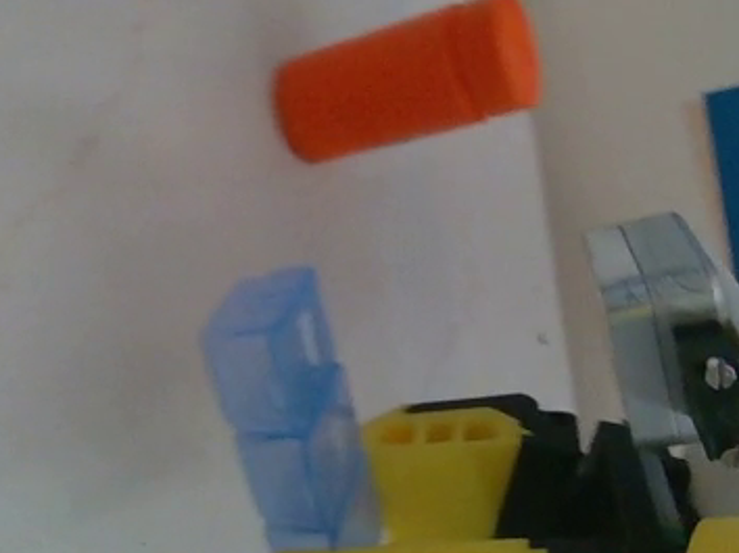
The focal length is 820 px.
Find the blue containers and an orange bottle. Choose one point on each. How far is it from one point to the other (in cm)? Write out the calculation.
Blue containers: at (289, 410), depth ≈ 18.9 cm
Orange bottle: at (408, 78), depth ≈ 34.1 cm
Offset across the image ≈ 12.3 cm
Depth offset = 34.1 − 18.9 = 15.2 cm
Straight-line distance = √(offset across the image² + depth offset²) = √(12.3² + 15.2²) = 19.6 cm
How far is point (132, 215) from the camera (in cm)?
29.6
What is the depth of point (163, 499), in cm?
28.7
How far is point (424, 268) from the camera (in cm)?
48.5
